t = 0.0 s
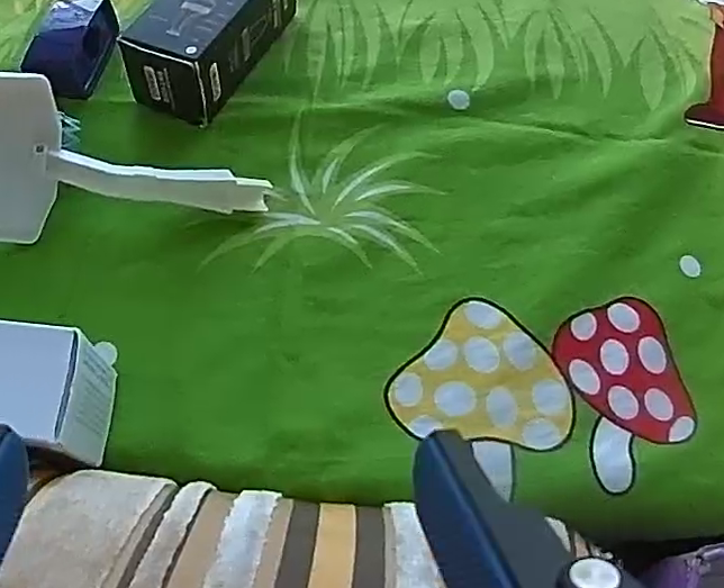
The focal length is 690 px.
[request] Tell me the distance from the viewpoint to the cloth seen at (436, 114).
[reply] The cloth seen at (436, 114) sits about 287 mm away.
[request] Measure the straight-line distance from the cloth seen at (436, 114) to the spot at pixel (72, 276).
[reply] I get 163 mm.
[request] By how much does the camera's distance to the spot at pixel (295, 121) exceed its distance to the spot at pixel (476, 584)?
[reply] by 189 mm
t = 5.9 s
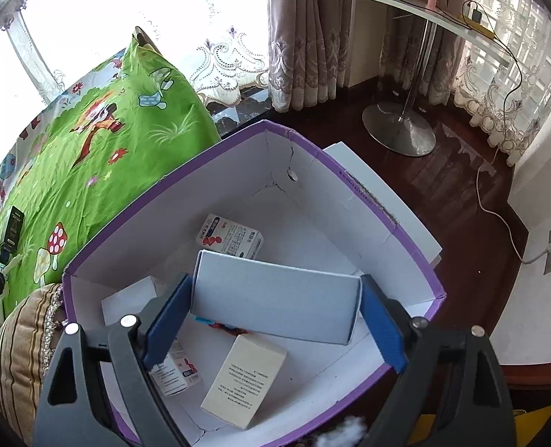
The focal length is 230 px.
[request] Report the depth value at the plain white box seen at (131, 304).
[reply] It's roughly 197 mm from the lens.
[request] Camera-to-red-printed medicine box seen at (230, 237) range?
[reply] About 250 mm.
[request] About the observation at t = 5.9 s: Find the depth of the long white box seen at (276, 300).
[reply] Somewhere near 104 mm.
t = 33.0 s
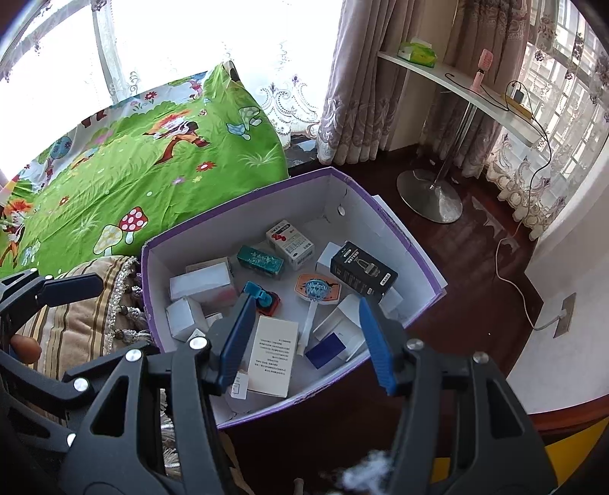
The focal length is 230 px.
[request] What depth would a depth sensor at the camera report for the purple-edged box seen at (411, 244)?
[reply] About 270 mm from the camera.
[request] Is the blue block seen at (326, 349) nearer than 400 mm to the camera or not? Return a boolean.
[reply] true
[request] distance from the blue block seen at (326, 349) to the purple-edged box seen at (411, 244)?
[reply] The distance is about 173 mm.
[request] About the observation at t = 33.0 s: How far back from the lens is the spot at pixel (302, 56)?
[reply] It's roughly 757 mm from the lens.
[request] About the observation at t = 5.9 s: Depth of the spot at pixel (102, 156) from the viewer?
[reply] 251 mm, roughly.
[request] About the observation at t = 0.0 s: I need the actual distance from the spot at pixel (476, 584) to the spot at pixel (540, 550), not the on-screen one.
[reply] About 10 mm, straight-line.
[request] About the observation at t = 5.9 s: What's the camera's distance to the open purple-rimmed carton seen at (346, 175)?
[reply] About 184 mm from the camera.
